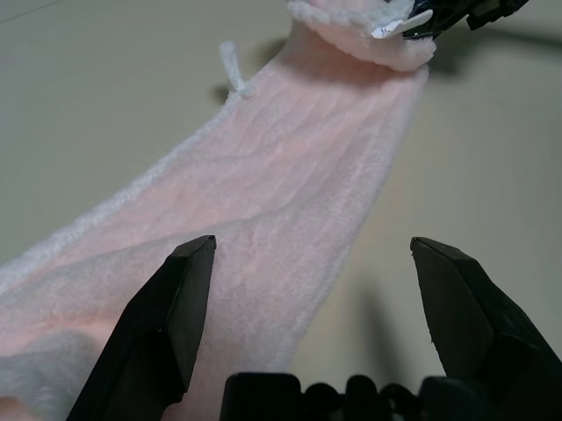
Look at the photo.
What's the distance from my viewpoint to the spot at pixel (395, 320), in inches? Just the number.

6.0

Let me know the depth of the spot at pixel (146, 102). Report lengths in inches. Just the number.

9.9

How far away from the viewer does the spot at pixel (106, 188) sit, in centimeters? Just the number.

19.5

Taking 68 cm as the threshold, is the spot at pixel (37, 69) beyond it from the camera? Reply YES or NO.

NO

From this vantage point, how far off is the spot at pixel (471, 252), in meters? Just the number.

0.177

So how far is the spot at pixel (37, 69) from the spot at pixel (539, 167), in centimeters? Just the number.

37.7

